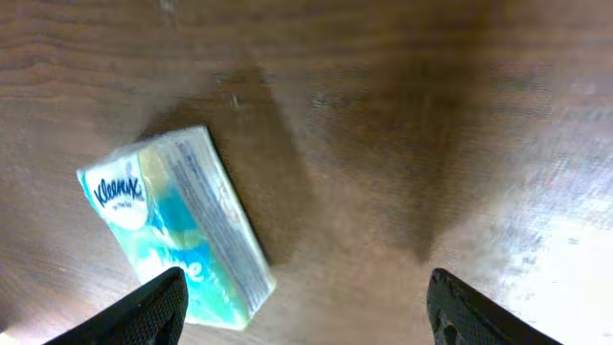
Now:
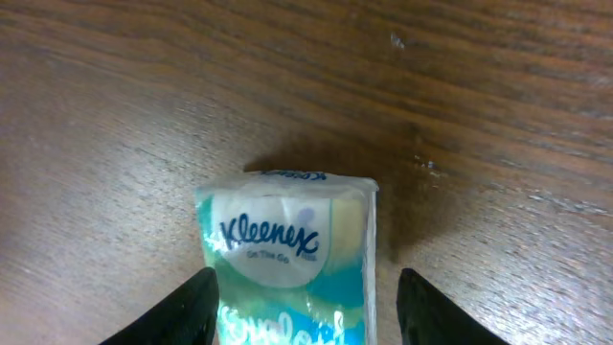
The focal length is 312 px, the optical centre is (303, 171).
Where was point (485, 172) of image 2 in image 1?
[271, 93]
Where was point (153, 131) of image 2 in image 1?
[73, 135]
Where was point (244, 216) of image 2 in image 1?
[102, 180]
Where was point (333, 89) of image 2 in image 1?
[150, 61]
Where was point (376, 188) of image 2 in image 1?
[207, 131]
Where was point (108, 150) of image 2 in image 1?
[58, 160]
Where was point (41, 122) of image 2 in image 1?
[15, 151]
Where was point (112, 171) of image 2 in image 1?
[68, 174]
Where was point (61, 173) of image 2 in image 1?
[44, 187]
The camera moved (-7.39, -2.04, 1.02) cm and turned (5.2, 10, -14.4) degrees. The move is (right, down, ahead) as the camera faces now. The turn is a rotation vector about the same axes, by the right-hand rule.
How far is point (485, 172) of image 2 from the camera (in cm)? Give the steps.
Match in image 1: (271, 93)
Lens distortion: small
Without the rotation = (271, 93) rotated by (-5.2, -10, 14.4) degrees = (234, 108)
Parallax in x = 234 - 485 = -251 px
Pixels from centre = 234 - 303 = -69 px
Depth = (focal length * move right - pixels from centre * move ahead) / parallax = (312 * (-7.39) - (-69) * 1.02) / (-251) = (-2305.68 - (-70.38)) / (-251) = -2235.3 / (-251) = 8.9 cm
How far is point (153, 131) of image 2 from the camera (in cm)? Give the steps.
Match in image 1: (73, 135)
Lens distortion: small
Without the rotation = (73, 135) rotated by (-5.2, -10, 14.4) degrees = (-3, 88)
Parallax in x = -3 - 153 = -156 px
Pixels from centre = -3 - 303 = -306 px
Depth = (focal length * move right - pixels from centre * move ahead) / parallax = (312 * (-7.39) - (-306) * 1.02) / (-156) = (-2305.68 - (-312.12)) / (-156) = -1993.56 / (-156) = 12.8 cm
